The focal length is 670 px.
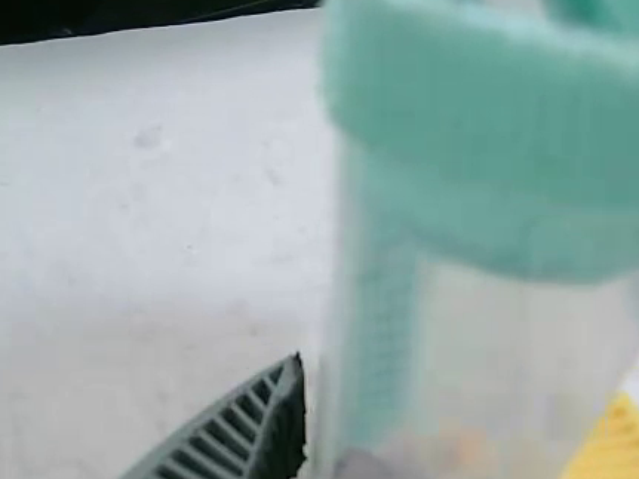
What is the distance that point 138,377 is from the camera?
0.891 ft

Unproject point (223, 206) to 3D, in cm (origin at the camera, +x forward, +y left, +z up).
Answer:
(34.2, 4.9, 1.7)

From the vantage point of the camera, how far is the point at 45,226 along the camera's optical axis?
32.9cm

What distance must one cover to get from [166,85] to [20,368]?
0.669 ft

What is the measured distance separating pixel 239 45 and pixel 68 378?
0.259m

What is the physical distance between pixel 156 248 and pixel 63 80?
154mm

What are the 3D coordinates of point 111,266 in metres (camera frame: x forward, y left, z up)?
(0.312, 0.095, -0.012)

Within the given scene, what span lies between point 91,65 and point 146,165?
4.06 inches

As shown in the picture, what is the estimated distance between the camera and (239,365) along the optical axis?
0.906ft

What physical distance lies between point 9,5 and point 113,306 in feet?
1.191

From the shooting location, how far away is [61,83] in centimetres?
41.0

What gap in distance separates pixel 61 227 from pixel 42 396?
94 mm

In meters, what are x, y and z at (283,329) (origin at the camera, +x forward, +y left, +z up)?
(0.289, 0.015, -0.039)

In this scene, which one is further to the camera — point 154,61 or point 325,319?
point 154,61

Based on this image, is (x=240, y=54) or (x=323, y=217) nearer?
(x=323, y=217)

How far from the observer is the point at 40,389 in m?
0.267

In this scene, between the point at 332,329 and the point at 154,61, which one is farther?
the point at 154,61

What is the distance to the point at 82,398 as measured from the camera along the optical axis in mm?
265

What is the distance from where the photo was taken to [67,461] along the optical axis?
246mm

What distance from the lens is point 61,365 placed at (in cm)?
27.5

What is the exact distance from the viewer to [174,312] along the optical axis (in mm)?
295
